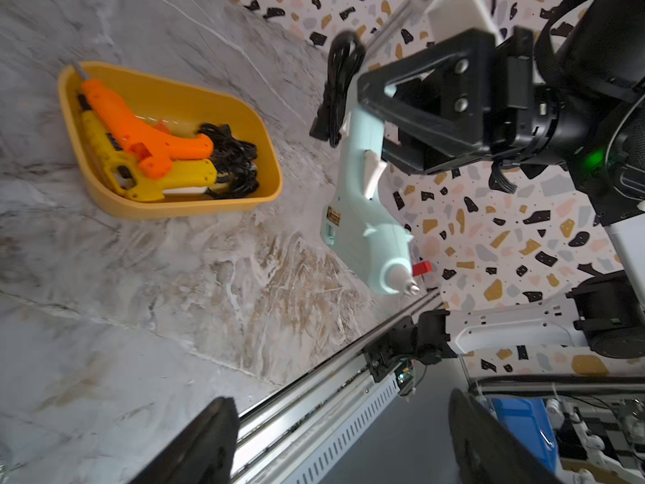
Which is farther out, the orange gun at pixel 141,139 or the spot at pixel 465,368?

spot at pixel 465,368

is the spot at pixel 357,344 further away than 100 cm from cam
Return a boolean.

false

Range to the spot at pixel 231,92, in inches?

20.9

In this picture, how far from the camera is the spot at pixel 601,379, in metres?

0.553

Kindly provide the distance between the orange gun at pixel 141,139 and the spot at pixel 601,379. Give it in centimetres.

92.3

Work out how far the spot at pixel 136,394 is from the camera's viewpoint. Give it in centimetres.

30.7

